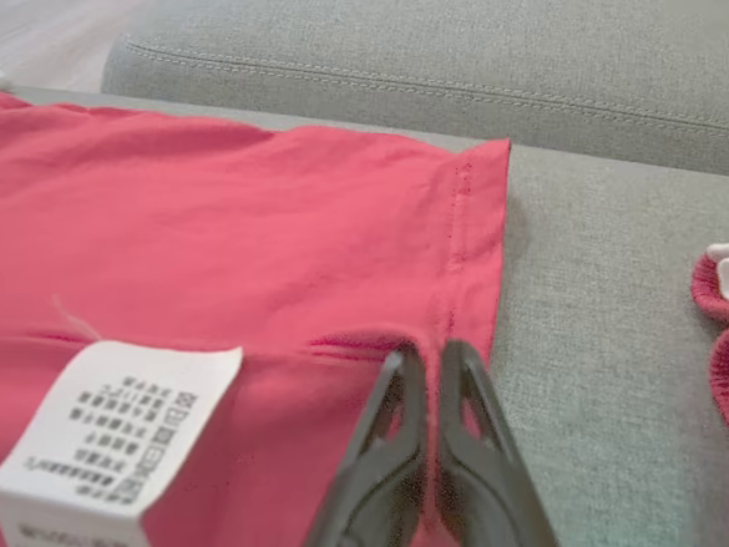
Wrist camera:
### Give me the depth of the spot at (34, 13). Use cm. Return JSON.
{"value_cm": 142.7}

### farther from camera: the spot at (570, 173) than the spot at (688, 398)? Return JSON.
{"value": true}

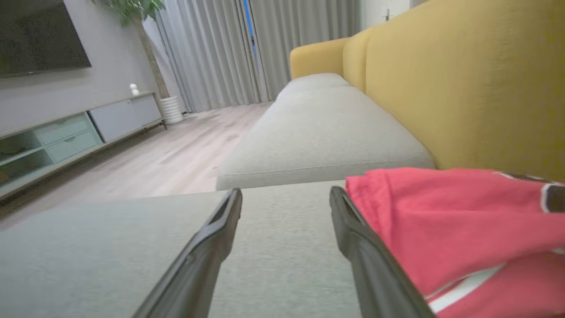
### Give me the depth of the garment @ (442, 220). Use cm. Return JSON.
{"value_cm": 16.2}

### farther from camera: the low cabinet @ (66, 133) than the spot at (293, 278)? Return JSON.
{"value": true}

